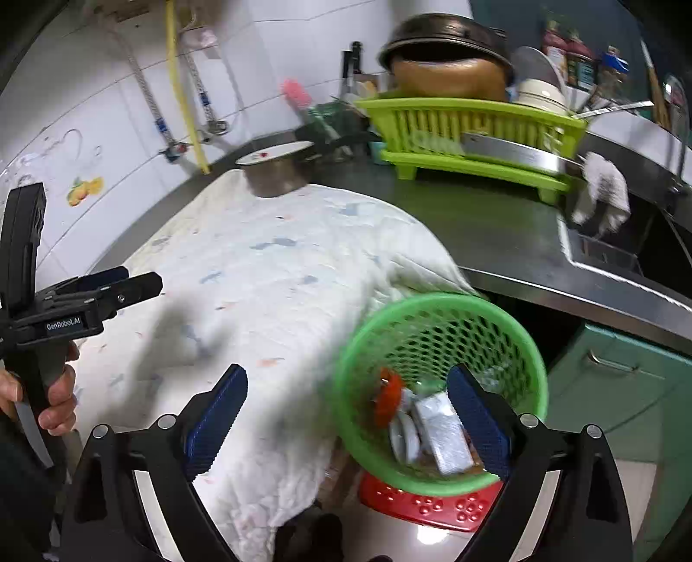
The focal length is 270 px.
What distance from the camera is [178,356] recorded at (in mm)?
307

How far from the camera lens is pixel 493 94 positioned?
297 mm

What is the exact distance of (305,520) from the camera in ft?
2.229

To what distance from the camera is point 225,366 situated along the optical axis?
0.918 feet

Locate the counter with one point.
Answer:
(476, 225)

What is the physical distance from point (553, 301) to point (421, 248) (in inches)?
7.72

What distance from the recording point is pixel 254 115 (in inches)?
24.28

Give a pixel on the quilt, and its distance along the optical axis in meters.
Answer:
(267, 277), 0.370 meters

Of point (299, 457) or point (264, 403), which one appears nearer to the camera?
point (264, 403)

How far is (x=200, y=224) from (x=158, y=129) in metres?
0.286

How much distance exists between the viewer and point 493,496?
329 millimetres

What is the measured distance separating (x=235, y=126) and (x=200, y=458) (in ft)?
2.727

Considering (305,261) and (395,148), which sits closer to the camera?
(305,261)

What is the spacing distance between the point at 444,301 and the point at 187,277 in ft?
1.443

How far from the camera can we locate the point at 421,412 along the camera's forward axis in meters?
0.292

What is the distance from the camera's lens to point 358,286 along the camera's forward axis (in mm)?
330

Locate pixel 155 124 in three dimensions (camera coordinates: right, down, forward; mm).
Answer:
(-462, -414, 425)

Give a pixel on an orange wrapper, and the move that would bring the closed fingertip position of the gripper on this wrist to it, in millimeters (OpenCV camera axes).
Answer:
[387, 396], offset (58, 104, 216)

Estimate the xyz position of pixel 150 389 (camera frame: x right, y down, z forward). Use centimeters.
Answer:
(-26.6, 13.1, 27.6)

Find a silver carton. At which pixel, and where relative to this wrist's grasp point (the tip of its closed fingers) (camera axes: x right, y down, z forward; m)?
(446, 432), offset (0.120, 0.130, 0.143)

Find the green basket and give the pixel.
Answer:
(439, 385)

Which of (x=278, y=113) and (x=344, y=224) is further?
(x=278, y=113)
